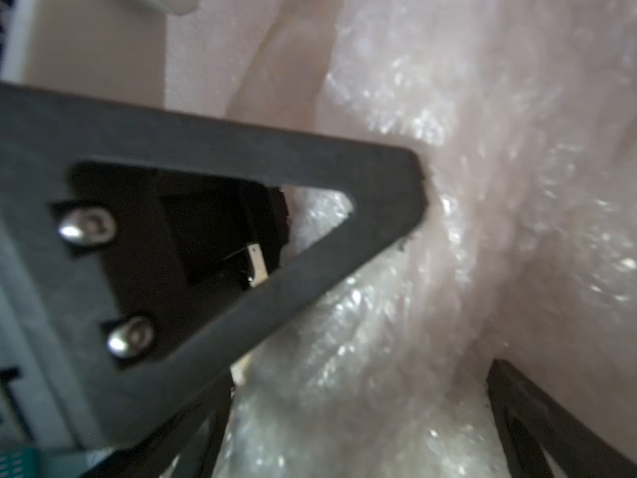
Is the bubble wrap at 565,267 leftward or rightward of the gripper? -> right
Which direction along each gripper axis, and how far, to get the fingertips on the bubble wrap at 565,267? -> Right by 7.0 cm, up by 3.8 cm, forward by 1.4 cm.
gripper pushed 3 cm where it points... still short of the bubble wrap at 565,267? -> No.
